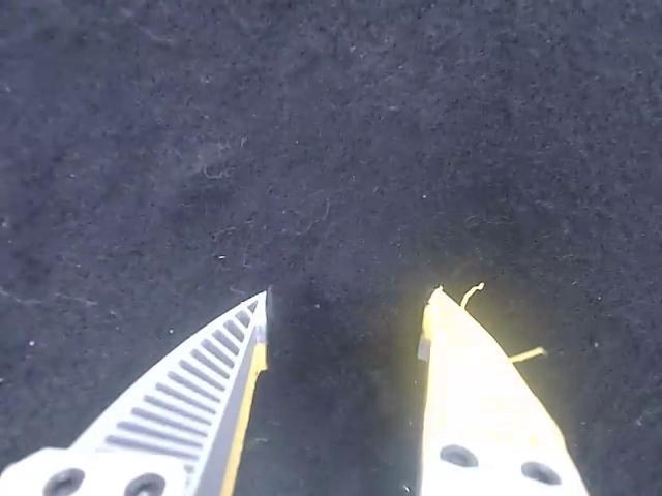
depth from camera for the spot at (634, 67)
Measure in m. 0.165
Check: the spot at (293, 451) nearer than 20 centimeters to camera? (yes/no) Yes
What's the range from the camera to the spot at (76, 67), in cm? 13.5
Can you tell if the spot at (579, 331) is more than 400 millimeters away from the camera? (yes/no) No
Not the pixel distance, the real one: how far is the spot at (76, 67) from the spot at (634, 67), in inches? 7.2
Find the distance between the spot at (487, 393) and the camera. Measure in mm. 90
